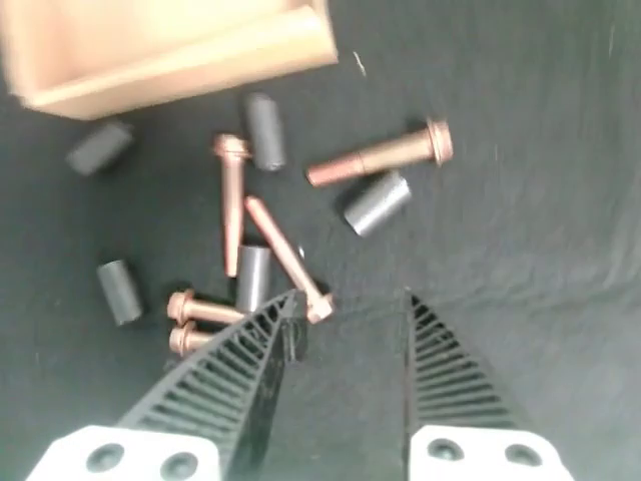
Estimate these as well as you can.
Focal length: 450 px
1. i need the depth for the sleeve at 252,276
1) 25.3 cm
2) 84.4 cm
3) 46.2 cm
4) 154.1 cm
1
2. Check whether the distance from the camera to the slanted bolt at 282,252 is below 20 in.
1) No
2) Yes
2
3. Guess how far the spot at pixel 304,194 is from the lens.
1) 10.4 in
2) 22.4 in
1
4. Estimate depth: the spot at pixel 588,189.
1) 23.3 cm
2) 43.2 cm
1
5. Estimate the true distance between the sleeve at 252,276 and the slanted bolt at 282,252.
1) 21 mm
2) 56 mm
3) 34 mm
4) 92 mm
1
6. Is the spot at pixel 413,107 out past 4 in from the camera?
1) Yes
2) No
1
